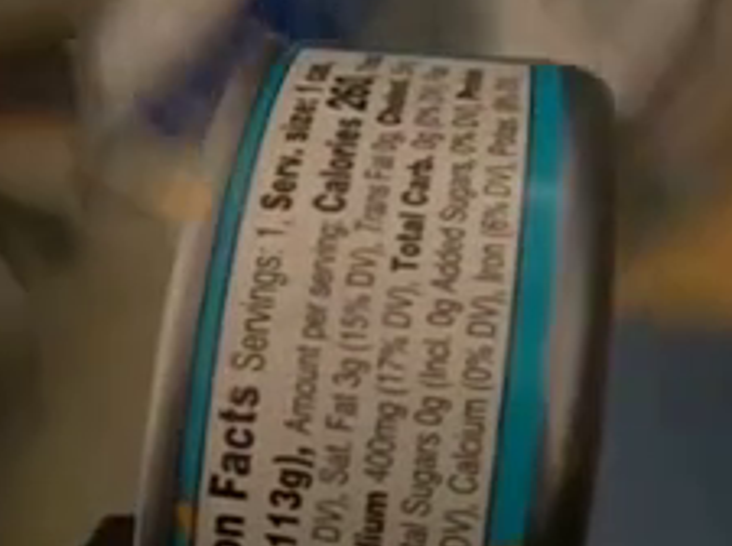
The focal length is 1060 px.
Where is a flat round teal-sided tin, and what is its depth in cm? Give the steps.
Location: (385, 424)
Edge pixels: (163, 403), (579, 464)
Size in the image = √((579 - 163)² + (464 - 403)²) = 420 px
Real size ≈ 3.1 cm
Distance = focal length · real size / size in the image = 1060 · 3.1 / 420 = 7.8 cm
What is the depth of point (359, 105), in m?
0.086
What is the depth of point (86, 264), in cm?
266.3
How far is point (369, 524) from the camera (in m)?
0.077
